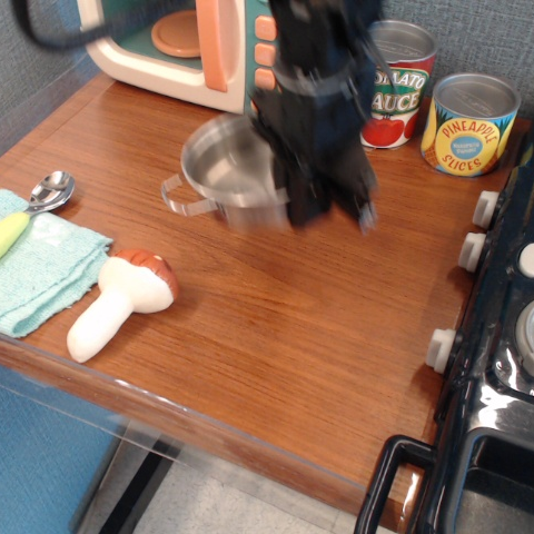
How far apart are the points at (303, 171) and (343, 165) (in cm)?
4.0
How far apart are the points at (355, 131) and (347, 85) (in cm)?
4.2
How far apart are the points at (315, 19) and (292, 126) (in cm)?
7.0
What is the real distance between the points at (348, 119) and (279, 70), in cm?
4.9
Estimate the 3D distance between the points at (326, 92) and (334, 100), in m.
0.016
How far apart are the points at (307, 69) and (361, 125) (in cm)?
5.8
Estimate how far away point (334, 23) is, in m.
0.305
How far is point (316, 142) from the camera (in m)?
0.358
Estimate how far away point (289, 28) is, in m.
0.316
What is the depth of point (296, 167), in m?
0.396
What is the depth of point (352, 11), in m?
0.296
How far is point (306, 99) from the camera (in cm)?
33.7
